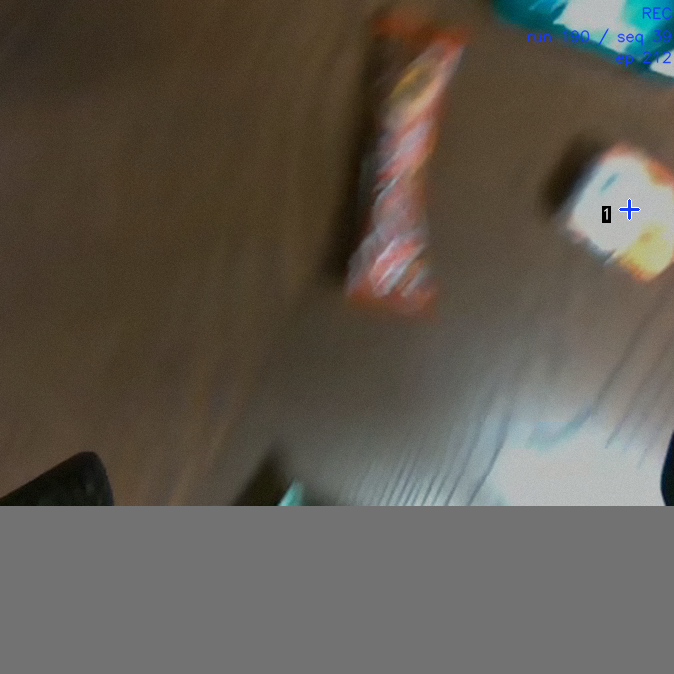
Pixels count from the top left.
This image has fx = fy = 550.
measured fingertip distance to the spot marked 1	30.6 cm
